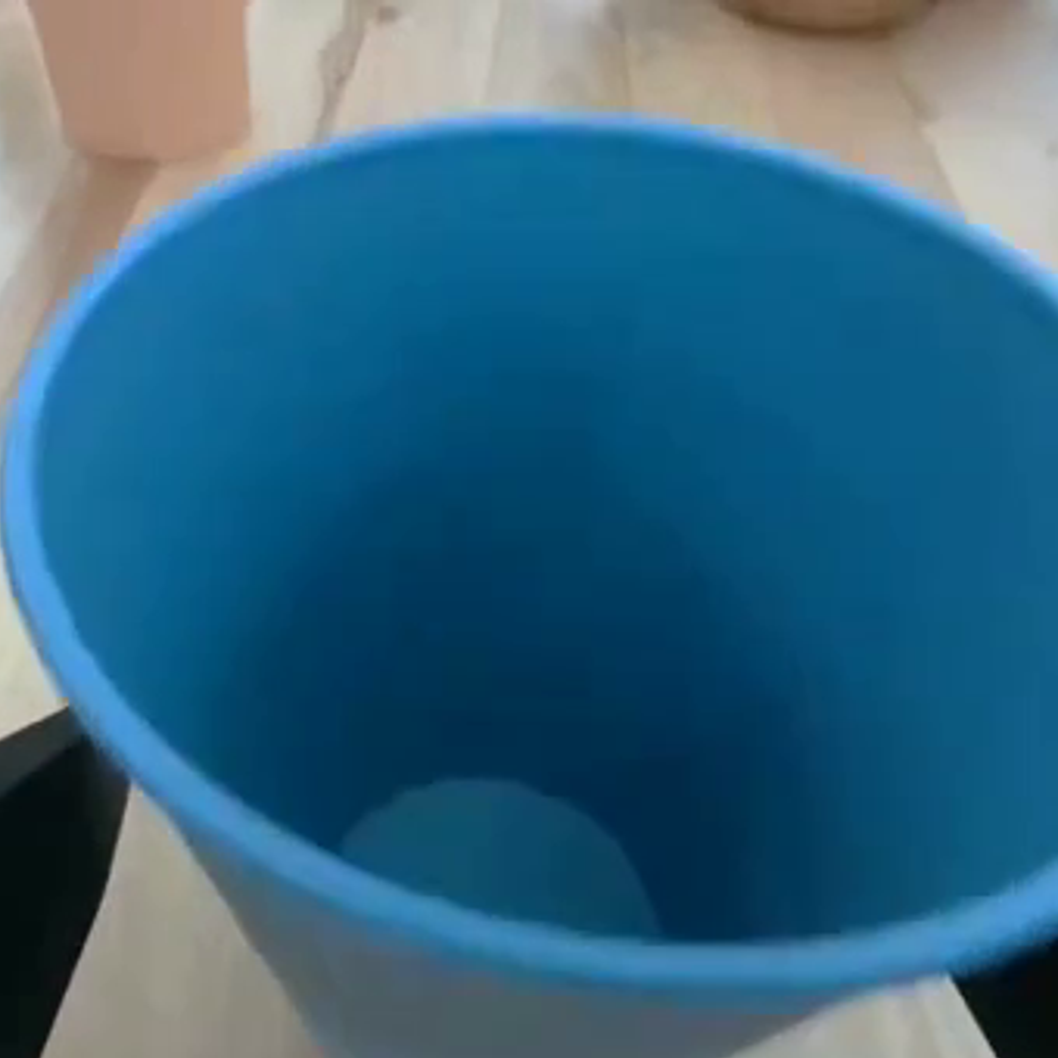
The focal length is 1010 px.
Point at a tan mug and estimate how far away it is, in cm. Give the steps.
Pixel: (147, 57)
Endpoints: (51, 79), (247, 79)
Apparent span = 247 - 51 = 196 px
Real span ≈ 5.6 cm
Depth = focal length · real span / apparent span = 1010 · 5.6 / 196 = 28.9 cm
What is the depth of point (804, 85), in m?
0.340
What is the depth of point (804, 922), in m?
0.105
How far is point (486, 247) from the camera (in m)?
0.100
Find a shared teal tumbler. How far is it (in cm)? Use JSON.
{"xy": [630, 555], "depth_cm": 12.2}
